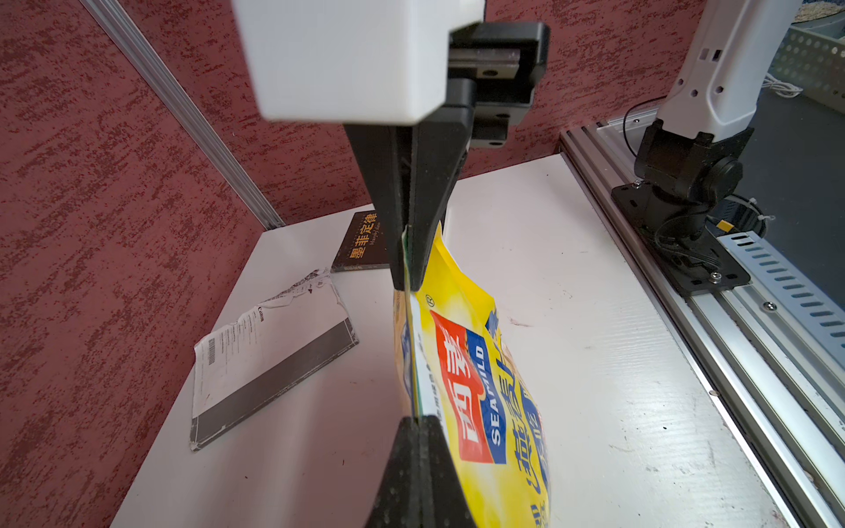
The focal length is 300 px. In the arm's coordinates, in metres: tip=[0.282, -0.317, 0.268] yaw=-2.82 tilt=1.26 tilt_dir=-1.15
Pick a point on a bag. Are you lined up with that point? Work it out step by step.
Bag: pixel (475, 389)
Going straight down, the gripper lands at: (504, 523)
Gap right in the picture ≈ 0.012 m, ignoring height (the point only appears left of the landing spot because of the viewpoint)
Gap up in the picture ≈ 0.037 m
Picture right, in the arm's axes = (cos(yaw), sin(yaw)) = (cos(-2.82), sin(-2.82)) = (-0.949, -0.316)
Picture up, in the arm's axes = (-sin(yaw), cos(yaw)) = (0.316, -0.949)
Move = gap right * picture right + gap up * picture up = 0.012 * (-0.949, -0.316) + 0.037 * (0.316, -0.949) = (0.000, -0.039) m
Goal = tip + move = (0.282, -0.317) + (0.000, -0.039) = (0.282, -0.356) m
Length of the move = sqrt(0.000^2 + (-0.039)^2) = 0.039 m
Lined up (within 0.02 m)? 0.039 >= 0.02, so no
